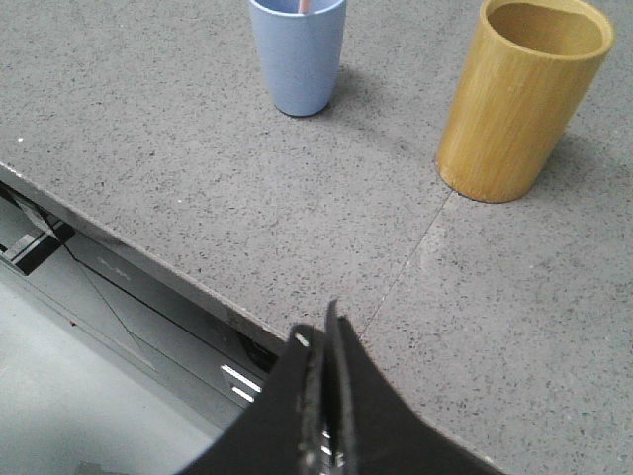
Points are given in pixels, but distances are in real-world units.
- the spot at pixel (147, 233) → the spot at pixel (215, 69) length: 202mm
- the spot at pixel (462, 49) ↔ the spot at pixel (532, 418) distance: 366mm
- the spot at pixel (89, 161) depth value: 409mm
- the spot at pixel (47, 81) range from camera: 473mm
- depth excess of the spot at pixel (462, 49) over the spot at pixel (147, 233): 139mm
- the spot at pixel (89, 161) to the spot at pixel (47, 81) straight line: 127mm
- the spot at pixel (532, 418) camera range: 289mm
